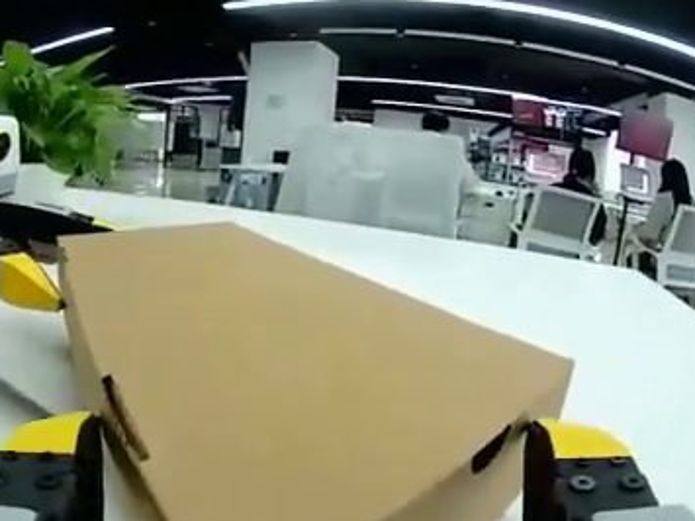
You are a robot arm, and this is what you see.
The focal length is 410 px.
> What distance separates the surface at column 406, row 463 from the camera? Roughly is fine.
about 4 in
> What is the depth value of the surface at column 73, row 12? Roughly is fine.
about 124 in
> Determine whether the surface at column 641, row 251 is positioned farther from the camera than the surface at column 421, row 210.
yes
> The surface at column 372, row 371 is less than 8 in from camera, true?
yes
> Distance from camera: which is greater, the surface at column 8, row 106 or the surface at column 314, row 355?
the surface at column 8, row 106
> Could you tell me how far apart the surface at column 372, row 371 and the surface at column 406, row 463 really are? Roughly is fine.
about 2 in
